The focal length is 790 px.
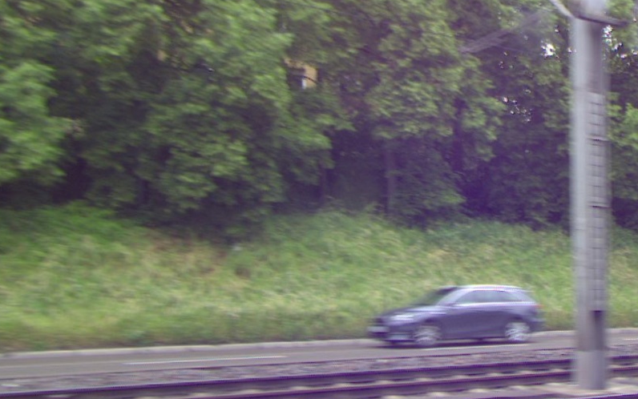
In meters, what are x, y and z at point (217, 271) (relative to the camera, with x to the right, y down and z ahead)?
(-2.64, 1.90, 22.24)

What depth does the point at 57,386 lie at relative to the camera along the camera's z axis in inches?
395

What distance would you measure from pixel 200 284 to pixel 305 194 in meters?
14.6

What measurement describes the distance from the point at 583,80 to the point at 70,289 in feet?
45.7

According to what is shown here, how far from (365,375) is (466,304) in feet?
26.2

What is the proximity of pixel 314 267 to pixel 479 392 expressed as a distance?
14226 millimetres

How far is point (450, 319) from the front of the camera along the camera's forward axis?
61.1ft

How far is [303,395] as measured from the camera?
9.60 m

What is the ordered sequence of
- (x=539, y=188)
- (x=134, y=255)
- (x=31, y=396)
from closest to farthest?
1. (x=31, y=396)
2. (x=134, y=255)
3. (x=539, y=188)

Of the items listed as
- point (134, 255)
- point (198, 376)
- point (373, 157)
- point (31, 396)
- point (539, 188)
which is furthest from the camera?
point (373, 157)

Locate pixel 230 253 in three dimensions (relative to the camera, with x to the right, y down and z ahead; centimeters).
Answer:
(-237, 147, 2283)

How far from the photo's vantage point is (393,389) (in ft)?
33.2

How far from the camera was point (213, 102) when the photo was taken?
22828 millimetres

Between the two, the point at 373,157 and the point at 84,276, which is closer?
the point at 84,276

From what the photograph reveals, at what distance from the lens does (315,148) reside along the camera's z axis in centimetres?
2655

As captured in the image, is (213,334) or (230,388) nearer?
(230,388)

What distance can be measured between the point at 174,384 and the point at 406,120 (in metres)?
16.5

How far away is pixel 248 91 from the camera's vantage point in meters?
24.6

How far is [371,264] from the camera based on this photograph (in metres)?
24.3

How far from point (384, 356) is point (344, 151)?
30117mm

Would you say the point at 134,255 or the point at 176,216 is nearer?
the point at 134,255

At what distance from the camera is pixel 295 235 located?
2520 centimetres

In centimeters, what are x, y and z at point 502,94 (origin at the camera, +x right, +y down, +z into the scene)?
(719, -401, 3056)
